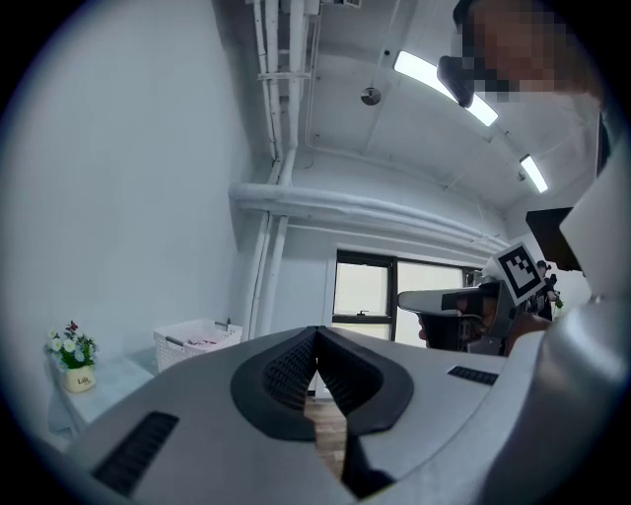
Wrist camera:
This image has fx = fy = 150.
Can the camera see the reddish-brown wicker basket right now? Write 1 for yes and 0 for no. 0
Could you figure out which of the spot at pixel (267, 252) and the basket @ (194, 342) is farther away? the spot at pixel (267, 252)
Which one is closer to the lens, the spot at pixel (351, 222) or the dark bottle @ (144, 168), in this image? no dark bottle in this image
